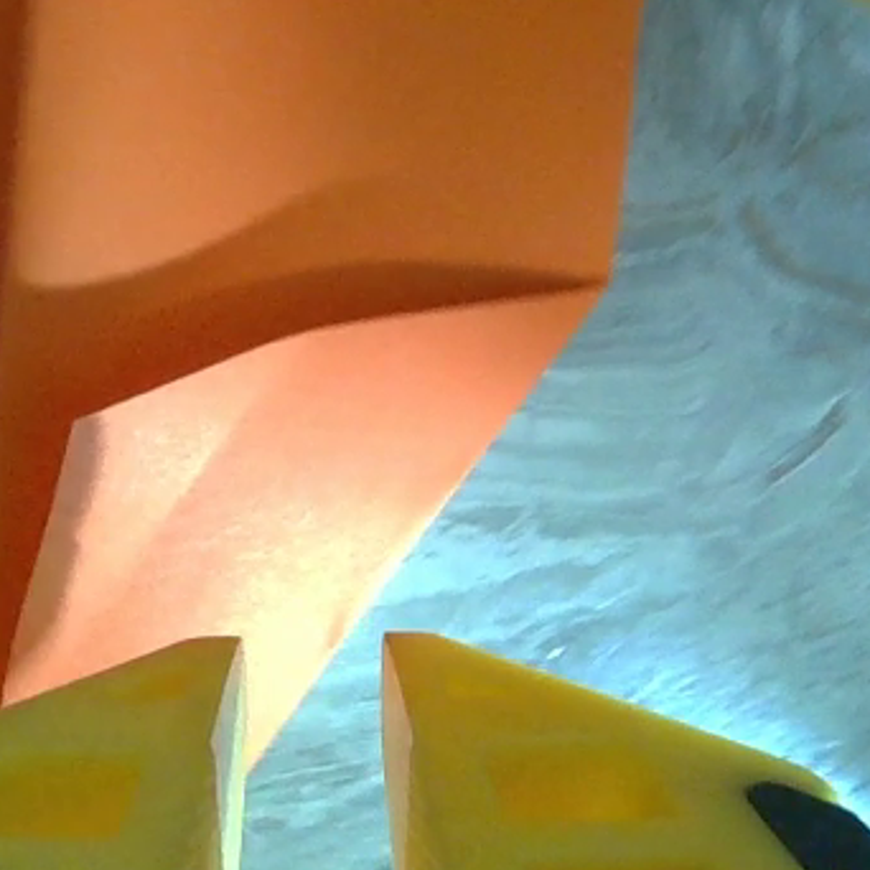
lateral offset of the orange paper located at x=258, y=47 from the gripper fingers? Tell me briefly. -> Roughly 6 millimeters left.
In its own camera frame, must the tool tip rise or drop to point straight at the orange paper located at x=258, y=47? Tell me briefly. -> Up, in the camera frame.
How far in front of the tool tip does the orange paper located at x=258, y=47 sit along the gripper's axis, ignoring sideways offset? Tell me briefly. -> Still 40 millimeters.
